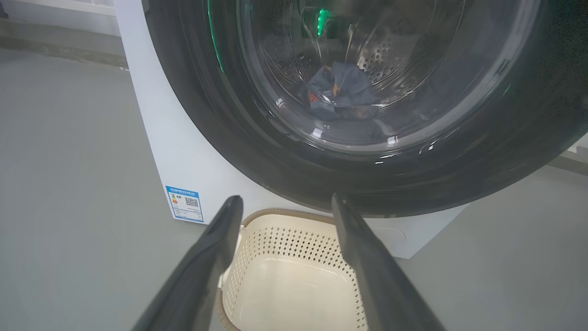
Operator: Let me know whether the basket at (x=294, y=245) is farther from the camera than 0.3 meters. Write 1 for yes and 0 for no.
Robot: 1
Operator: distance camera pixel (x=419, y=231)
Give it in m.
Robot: 0.466 meters.
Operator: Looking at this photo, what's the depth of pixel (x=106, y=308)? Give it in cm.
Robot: 37.4 centimeters.
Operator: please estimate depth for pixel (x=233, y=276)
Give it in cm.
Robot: 38.2 centimeters.
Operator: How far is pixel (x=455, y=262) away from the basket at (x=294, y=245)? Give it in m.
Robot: 0.437 meters.
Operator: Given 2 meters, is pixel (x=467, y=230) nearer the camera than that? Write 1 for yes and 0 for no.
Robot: 1
